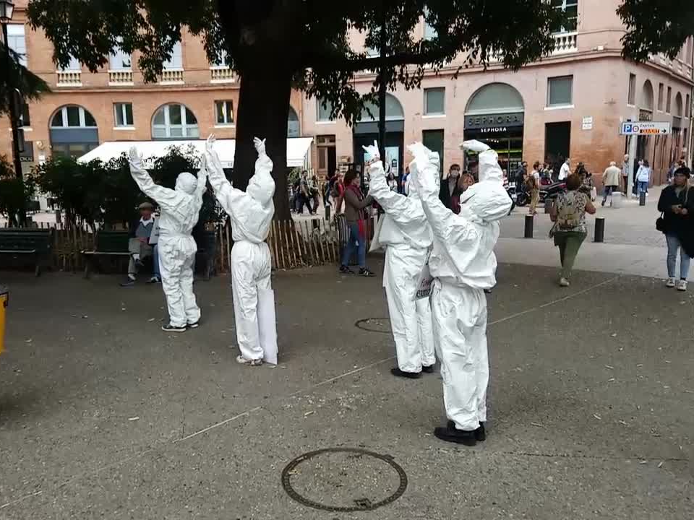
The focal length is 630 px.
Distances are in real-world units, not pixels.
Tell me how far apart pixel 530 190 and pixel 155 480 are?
59.9 ft

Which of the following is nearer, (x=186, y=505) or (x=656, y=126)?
(x=186, y=505)

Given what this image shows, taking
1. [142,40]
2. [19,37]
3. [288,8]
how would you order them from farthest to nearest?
[19,37], [142,40], [288,8]

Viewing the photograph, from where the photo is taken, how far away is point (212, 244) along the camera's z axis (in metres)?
10.3

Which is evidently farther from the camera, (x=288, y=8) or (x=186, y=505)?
(x=288, y=8)

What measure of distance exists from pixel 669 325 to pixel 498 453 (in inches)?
166

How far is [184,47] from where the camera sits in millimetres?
32984

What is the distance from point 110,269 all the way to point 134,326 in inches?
152

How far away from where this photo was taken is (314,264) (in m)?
11.3

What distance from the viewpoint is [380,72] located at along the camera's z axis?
12.7 metres

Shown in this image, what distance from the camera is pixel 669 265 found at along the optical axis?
9.26 metres

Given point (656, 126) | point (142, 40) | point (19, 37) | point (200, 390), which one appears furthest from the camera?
point (19, 37)

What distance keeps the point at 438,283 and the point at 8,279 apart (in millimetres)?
8576

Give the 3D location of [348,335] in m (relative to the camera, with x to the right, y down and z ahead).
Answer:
(0.02, 0.83, 6.89)

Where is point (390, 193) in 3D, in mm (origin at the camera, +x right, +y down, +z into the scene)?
(352, -547, 5223)

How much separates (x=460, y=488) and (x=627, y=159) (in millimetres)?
26674

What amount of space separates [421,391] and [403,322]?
25.2 inches

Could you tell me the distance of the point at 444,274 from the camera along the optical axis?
4.16 meters

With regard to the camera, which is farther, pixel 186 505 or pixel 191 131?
pixel 191 131

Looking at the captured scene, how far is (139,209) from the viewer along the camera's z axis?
10234mm

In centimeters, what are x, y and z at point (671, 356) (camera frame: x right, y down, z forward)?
(311, 93, 626)

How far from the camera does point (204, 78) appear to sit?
3303cm

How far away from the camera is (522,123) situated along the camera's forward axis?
30247 mm
